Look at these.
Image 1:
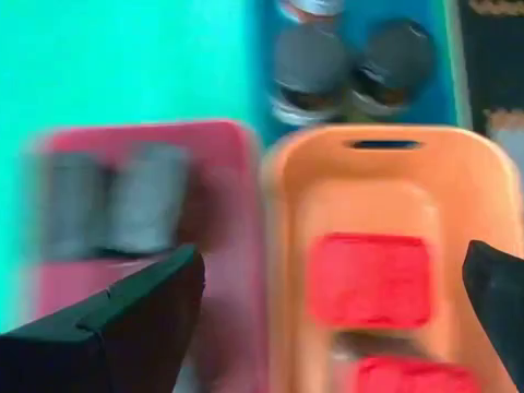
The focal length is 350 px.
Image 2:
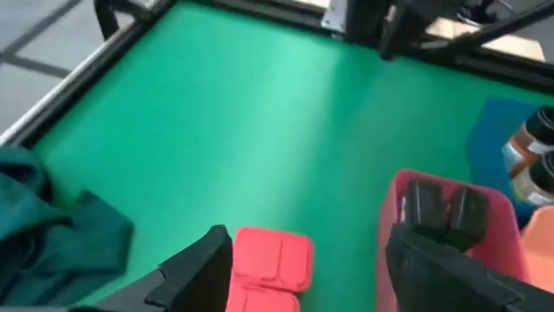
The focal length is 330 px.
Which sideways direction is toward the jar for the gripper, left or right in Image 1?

right

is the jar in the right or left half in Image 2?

right

